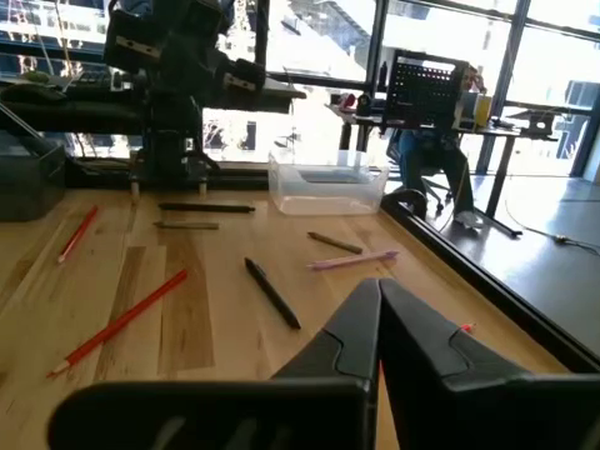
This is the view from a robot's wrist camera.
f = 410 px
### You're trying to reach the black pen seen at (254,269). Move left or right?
left

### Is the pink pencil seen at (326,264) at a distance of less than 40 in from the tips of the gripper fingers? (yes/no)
yes

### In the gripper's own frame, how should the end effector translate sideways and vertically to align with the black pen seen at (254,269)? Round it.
5 in left, then 6 in down

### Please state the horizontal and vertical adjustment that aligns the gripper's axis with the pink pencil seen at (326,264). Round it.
1 in left, then 7 in down

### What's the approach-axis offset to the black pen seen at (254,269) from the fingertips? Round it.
approximately 13 in

